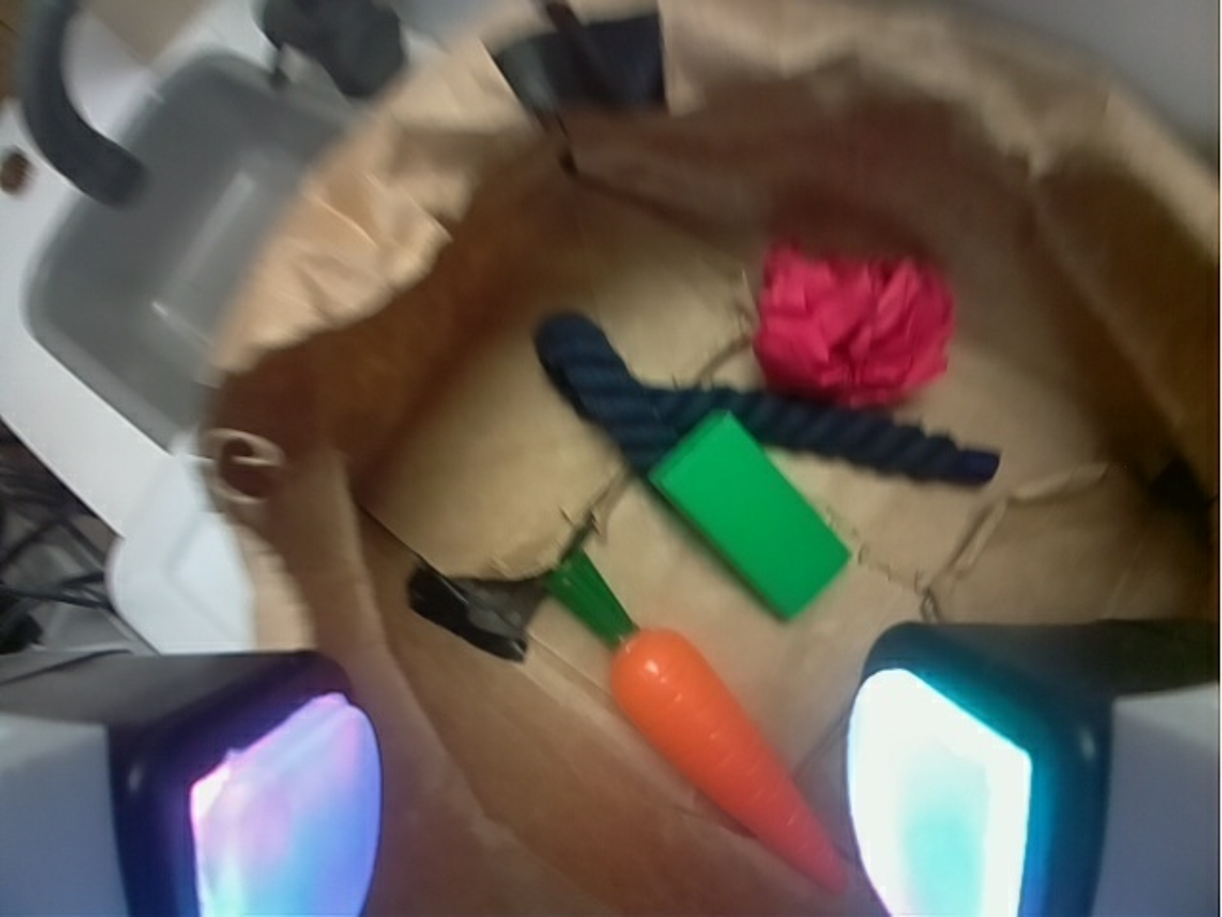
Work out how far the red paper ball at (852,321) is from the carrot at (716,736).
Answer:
4.9 in
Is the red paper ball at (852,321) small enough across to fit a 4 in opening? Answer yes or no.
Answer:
Yes
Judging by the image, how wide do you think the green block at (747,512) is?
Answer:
1.2 in
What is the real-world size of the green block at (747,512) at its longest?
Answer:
2.4 in
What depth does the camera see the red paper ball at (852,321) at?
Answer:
6.9 in
